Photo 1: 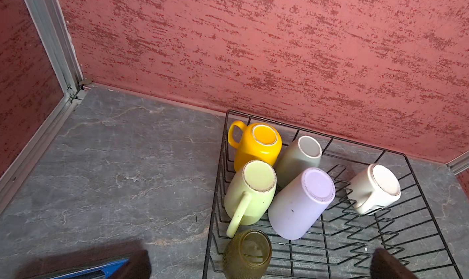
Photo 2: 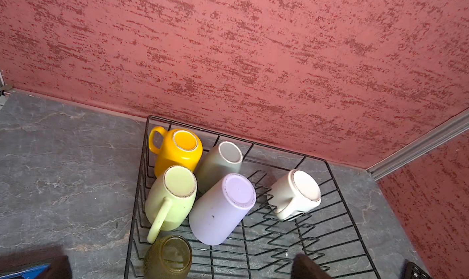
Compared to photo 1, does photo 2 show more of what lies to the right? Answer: yes
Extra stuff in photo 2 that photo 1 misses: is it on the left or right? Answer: right
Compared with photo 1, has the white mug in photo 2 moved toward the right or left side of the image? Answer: left
